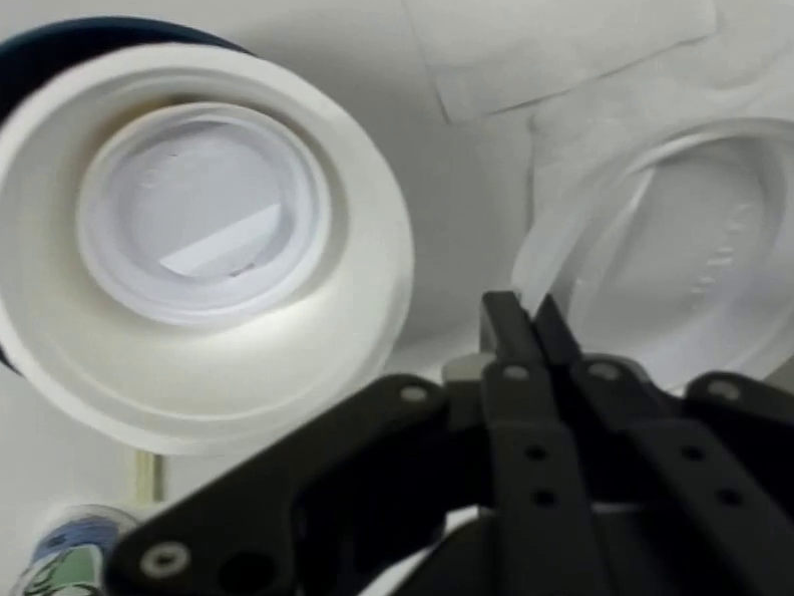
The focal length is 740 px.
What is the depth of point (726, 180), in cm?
17.5
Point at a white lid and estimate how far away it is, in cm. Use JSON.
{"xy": [694, 253], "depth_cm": 18.4}
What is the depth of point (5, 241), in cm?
25.7
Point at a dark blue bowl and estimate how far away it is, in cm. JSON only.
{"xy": [35, 55], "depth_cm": 24.9}
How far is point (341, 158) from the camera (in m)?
0.267
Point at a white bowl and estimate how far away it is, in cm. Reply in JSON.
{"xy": [181, 388], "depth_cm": 29.5}
